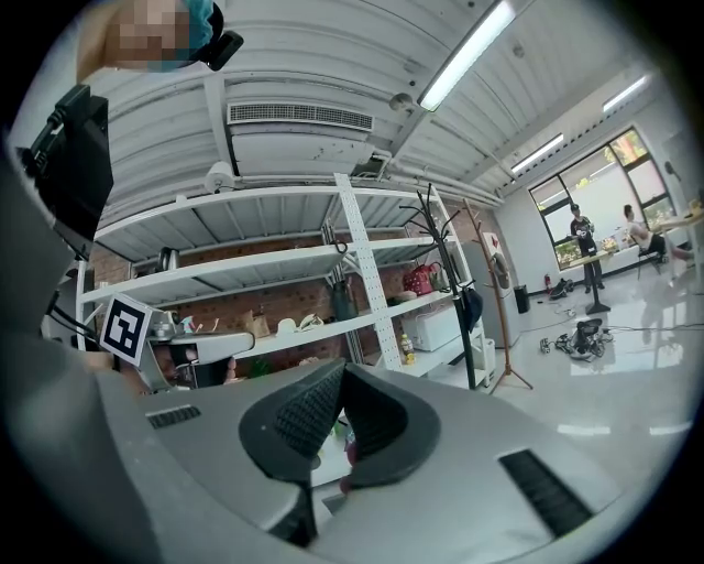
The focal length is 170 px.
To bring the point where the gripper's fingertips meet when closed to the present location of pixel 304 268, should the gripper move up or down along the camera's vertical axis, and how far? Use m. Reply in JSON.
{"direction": "up", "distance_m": 0.149}

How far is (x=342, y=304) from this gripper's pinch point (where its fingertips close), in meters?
0.787

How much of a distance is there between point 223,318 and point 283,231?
892 millimetres

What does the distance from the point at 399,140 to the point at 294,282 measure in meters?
1.984

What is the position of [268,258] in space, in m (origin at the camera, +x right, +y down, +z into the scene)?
(-0.394, -0.117, 0.761)

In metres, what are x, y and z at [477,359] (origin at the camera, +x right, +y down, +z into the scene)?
(1.204, 0.726, 1.241)

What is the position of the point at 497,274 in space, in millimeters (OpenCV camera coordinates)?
(1147, -57, 1030)

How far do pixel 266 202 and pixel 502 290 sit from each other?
2.551 meters

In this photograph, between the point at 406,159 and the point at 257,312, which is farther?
the point at 406,159

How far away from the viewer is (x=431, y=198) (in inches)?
53.15

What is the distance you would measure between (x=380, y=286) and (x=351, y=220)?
43.5cm

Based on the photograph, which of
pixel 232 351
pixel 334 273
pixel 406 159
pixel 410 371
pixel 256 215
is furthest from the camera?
pixel 406 159

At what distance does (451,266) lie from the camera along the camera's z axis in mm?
950

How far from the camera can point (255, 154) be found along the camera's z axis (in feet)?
3.734

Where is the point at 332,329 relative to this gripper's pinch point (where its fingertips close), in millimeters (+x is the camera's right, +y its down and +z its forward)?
(-75, 183, 690)

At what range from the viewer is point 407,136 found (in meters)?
1.426

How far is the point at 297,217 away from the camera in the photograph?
1.226m

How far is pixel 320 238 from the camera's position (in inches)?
61.57

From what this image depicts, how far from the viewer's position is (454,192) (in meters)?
2.400

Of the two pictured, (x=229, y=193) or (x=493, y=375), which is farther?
(x=493, y=375)

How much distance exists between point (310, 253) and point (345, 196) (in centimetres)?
47.5

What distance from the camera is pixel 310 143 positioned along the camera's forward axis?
1209mm

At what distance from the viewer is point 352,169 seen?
164.3cm

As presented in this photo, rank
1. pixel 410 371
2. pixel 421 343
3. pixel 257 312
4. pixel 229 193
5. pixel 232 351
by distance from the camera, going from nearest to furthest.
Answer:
pixel 232 351, pixel 229 193, pixel 410 371, pixel 421 343, pixel 257 312

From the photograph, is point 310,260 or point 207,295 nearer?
point 310,260

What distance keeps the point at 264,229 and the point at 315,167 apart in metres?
0.870

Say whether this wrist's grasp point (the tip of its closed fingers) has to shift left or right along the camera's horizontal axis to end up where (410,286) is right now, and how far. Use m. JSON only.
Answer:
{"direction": "right", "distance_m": 0.504}
